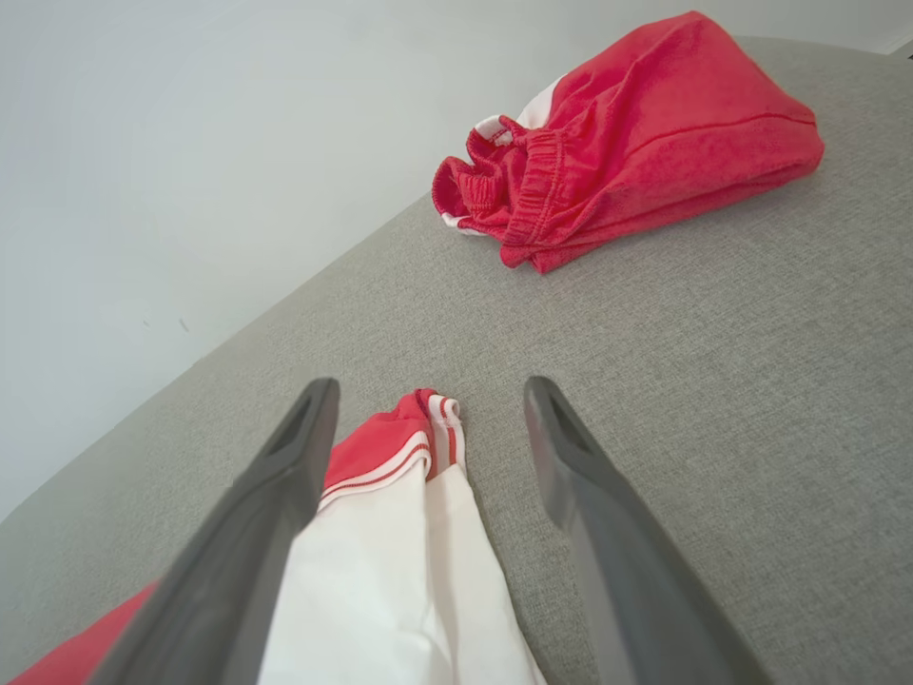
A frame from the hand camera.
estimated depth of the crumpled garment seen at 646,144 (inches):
8.0
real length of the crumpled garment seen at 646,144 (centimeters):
18.4
